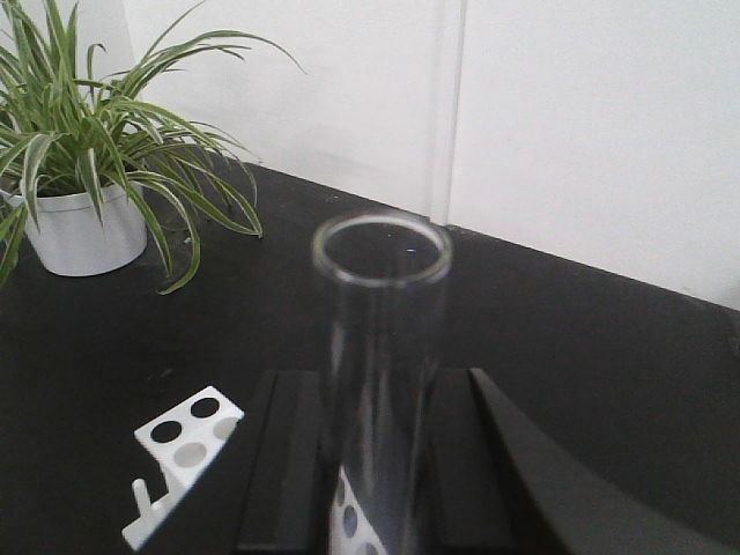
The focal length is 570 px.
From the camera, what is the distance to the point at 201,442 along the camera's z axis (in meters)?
0.430

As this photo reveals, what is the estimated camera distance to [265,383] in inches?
4.36

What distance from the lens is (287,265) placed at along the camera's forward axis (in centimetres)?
81.6

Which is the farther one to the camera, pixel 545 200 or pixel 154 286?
pixel 545 200

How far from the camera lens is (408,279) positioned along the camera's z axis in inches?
3.41

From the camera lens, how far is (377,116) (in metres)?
0.915

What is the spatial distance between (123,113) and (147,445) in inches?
16.65

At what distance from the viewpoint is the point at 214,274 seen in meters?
0.792

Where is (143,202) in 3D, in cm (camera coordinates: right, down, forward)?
(-25.5, -6.3, 64.6)

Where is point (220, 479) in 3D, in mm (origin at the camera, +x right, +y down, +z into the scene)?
(-21, 32, 82)

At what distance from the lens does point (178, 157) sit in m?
0.775

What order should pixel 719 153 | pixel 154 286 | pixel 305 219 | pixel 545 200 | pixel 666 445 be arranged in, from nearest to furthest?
pixel 666 445 → pixel 719 153 → pixel 154 286 → pixel 545 200 → pixel 305 219

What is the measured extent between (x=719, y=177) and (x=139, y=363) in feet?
2.311

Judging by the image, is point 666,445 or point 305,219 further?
point 305,219

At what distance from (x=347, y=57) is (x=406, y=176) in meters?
0.208

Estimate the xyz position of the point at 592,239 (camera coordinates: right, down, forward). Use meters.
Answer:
(0.312, -0.027, 0.808)

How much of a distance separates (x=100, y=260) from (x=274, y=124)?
1.372ft

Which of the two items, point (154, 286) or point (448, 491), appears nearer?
point (448, 491)

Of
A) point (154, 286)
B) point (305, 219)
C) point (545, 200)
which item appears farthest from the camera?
point (305, 219)

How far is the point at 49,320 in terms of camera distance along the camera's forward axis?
0.700 metres

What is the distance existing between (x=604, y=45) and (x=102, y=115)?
59.8cm

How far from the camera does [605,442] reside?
55.6cm

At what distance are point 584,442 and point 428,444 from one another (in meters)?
0.522
